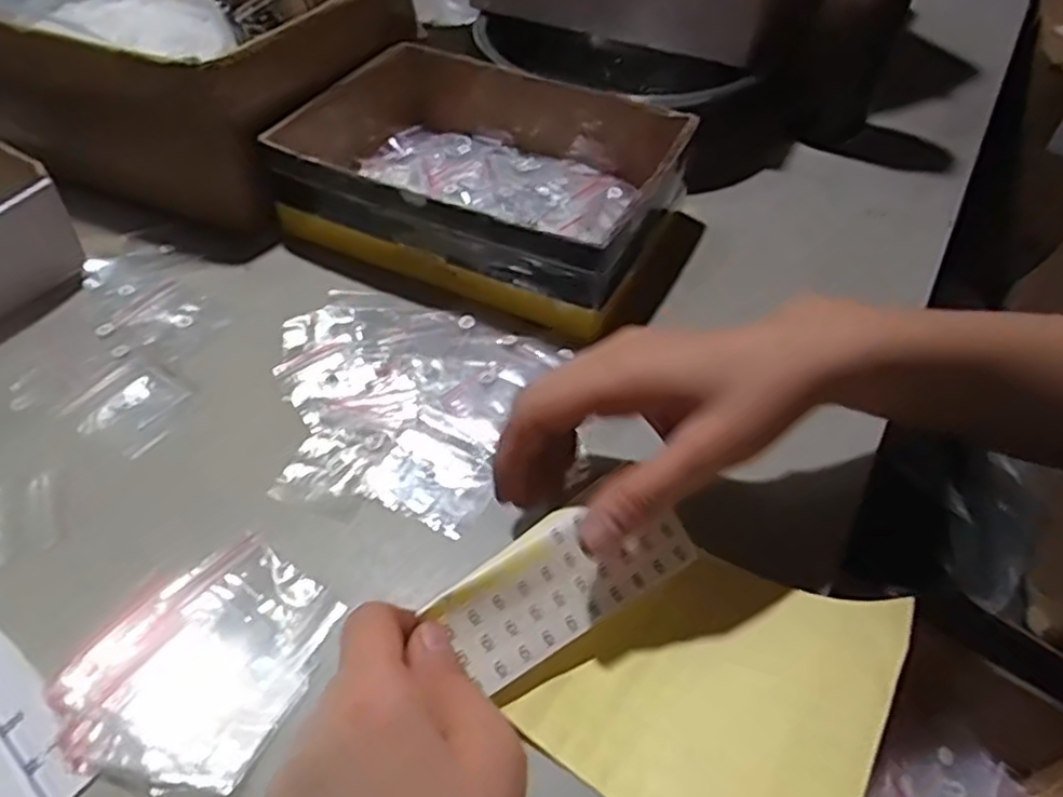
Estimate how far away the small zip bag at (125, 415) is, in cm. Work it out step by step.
Endpoints: (83, 436), (157, 363)
Real span ≈ 5.9 cm
Span in the image = √((157 − 83)² + (436 − 363)²) = 104 px
Focal length ≈ 740 px
Depth = focal length × real span / span in the image = 740 × 5.9 / 104 = 42.0 cm
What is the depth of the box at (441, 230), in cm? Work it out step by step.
Endpoints: (261, 134), (638, 275)
Real span ≈ 28.7 cm
Span in the image = √((638 − 261)² + (275 − 134)²) = 403 px
Depth = focal length × real span / span in the image = 740 × 28.7 / 403 = 52.7 cm
